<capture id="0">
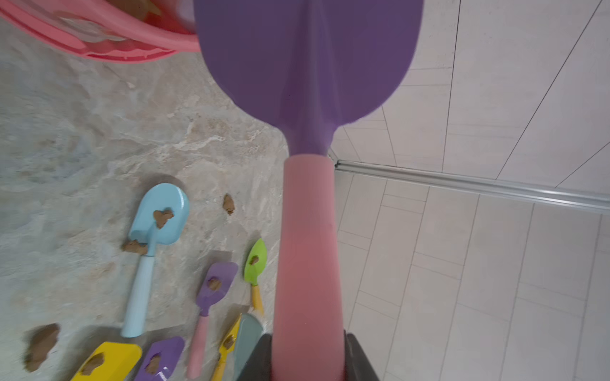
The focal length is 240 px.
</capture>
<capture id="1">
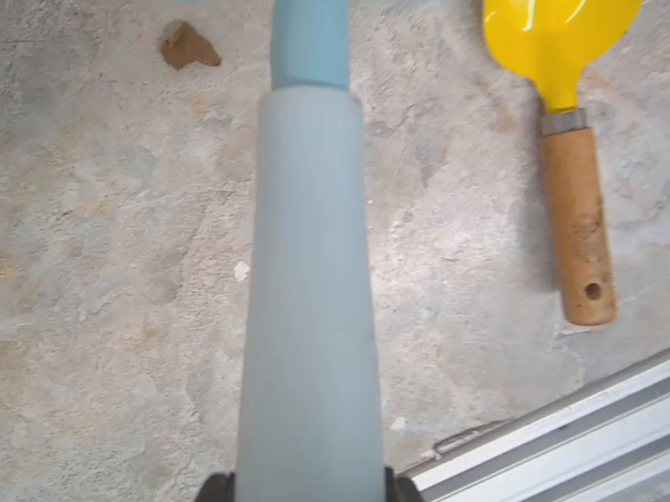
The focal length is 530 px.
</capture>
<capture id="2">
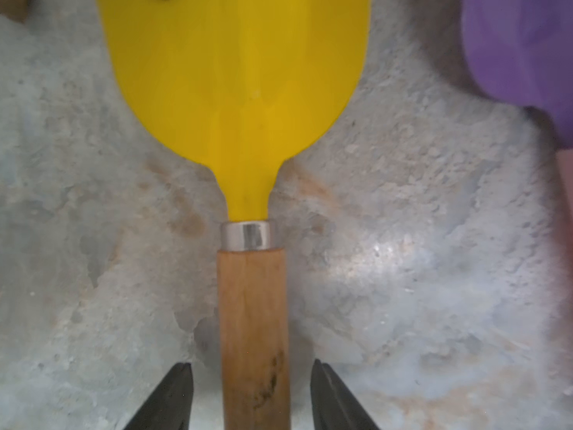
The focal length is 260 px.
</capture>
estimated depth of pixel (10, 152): 7.9 centimetres
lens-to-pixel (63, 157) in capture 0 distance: 26.0 centimetres
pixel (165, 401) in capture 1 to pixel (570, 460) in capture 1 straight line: 21.1 centimetres
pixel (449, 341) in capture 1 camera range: 26.7 centimetres
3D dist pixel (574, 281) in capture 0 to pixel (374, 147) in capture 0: 56.4 centimetres
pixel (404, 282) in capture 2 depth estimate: 9.8 centimetres
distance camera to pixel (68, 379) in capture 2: 9.3 centimetres
